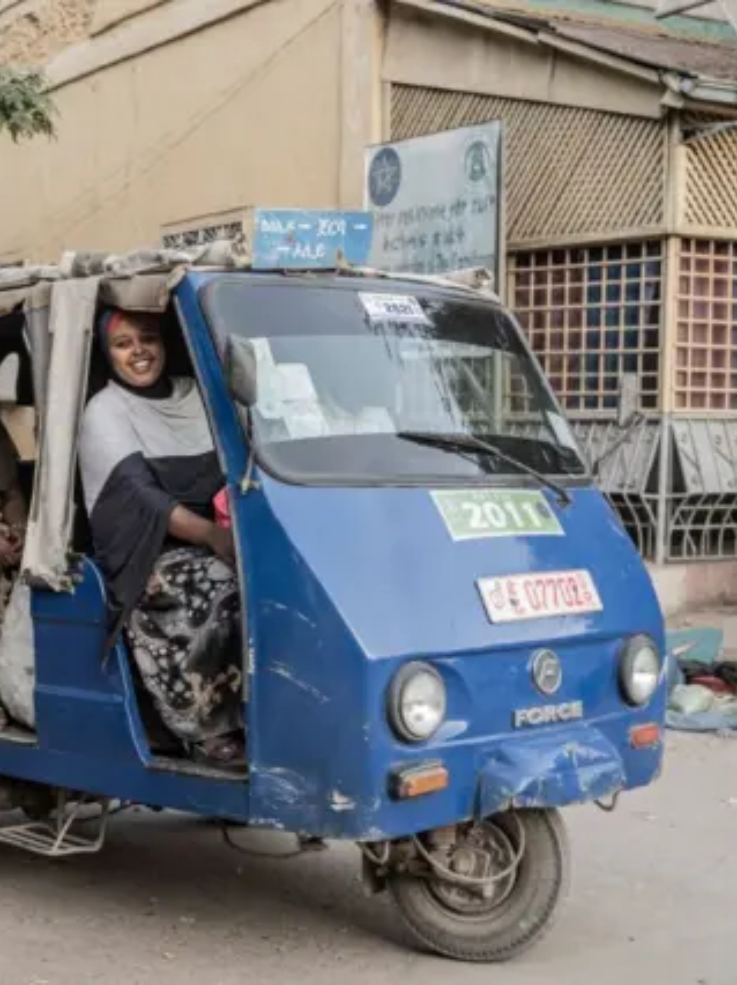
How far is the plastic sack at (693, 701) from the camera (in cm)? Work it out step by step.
Edges: (669, 698), (717, 698)
Real span ≈ 28.8 cm
Apparent span = 717 - 669 = 48 px
Focal length ≈ 1570 px
Depth = focal length * real span / apparent span = 1570 * 28.8 / 48 = 942.0 cm
